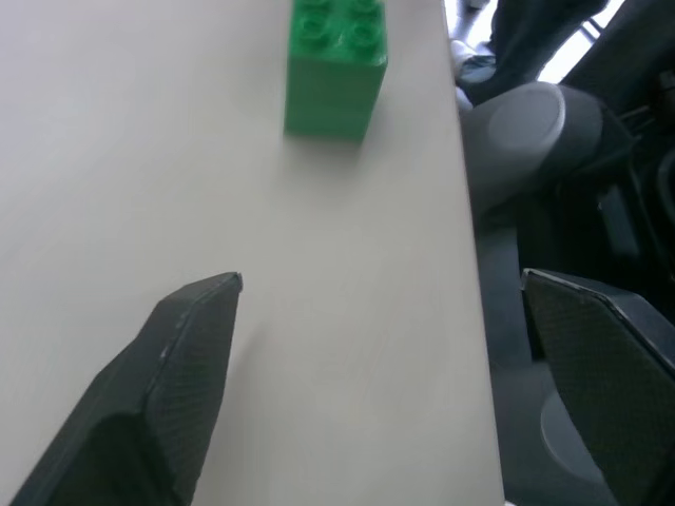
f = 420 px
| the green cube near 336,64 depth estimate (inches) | 4.9 |
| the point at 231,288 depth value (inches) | 3.7 |
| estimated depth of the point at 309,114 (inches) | 5.6 |
